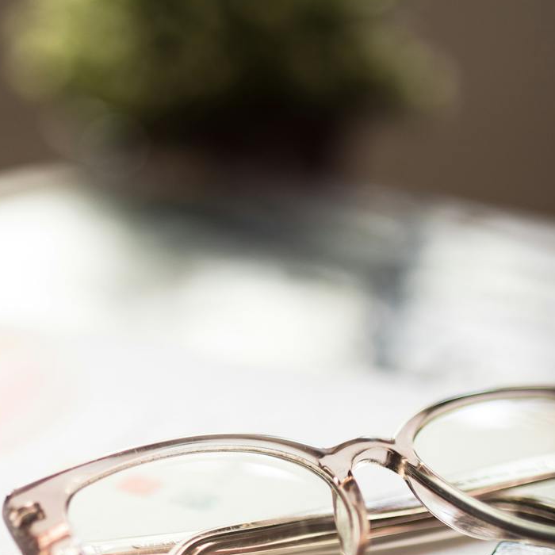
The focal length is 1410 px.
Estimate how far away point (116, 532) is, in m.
0.259
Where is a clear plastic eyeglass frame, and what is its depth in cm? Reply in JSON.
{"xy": [352, 514], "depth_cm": 25.1}
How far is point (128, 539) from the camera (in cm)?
25.6
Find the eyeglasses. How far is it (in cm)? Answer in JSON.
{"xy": [317, 514], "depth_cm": 26.2}
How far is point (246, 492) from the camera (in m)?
0.270
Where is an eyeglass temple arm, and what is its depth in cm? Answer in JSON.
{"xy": [382, 523], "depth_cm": 26.3}
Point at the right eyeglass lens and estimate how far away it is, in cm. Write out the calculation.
Position in the image: (212, 533)
Endpoints: (69, 524), (343, 540)
Size in the image = √((343 − 69)² + (540 − 524)²) = 274 px
Physical size ≈ 5.0 cm
Distance = focal length × physical size / size in the image = 1410 × 5.0 / 274 = 25.7 cm
